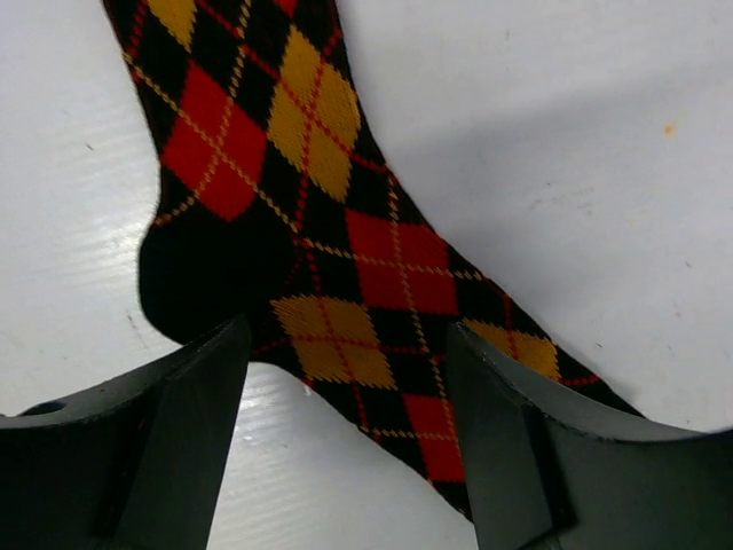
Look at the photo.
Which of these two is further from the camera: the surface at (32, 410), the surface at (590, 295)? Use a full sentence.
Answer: Looking at the surface at (32, 410) and the surface at (590, 295), the one further back is the surface at (590, 295).
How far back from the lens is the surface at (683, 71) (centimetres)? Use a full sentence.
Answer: The surface at (683, 71) is at a depth of 17.1 cm.
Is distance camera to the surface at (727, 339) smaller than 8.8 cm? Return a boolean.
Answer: False
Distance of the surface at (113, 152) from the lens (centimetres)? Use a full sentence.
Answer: From the viewpoint of this photo, the surface at (113, 152) is 16.1 cm away.
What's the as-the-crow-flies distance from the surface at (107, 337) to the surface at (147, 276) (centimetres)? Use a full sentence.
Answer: The 3D distance between the surface at (107, 337) and the surface at (147, 276) comes to 2.9 cm.
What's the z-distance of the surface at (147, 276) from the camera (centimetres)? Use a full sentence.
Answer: The camera sees the surface at (147, 276) at a depth of 16.8 cm.
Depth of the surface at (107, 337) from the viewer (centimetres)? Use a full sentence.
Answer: The surface at (107, 337) appears at a camera distance of 17.1 cm.
